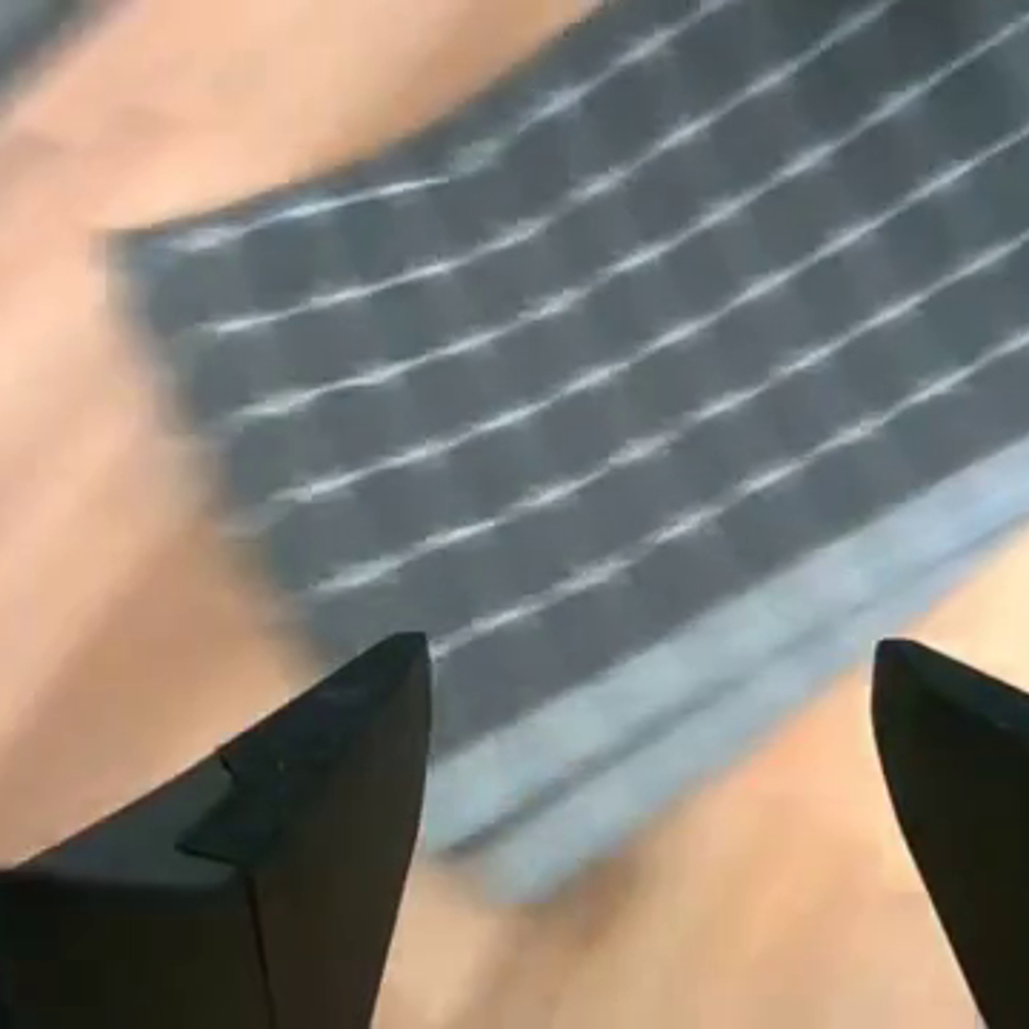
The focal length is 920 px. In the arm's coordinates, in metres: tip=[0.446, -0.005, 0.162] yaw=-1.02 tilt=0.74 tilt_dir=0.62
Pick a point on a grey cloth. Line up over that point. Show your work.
Grey cloth: pixel (736, 373)
Spot straight below the gripper: (644, 801)
Offset right in the picture ≈ 0.037 m
Offset up in the picture ≈ 0.146 m
Picture right, in the arm's axes = (cos(yaw), sin(yaw)) = (cos(-1.02), sin(-1.02)) = (0.523, -0.852)
Picture up, in the arm's axes = (-sin(yaw), cos(yaw)) = (0.852, 0.523)
Move = offset right · picture right + offset up · picture up = 0.037 · (0.523, -0.852) + 0.146 · (0.852, 0.523) = (0.144, 0.045) m
Goal = tip + move = (0.446, -0.005) + (0.144, 0.045) = (0.590, 0.040) m
Distance to move = √(0.144² + 0.045²) = 0.151 m
Lined up to begin with (within 0.02 m)? 0.151 ≥ 0.02, so no
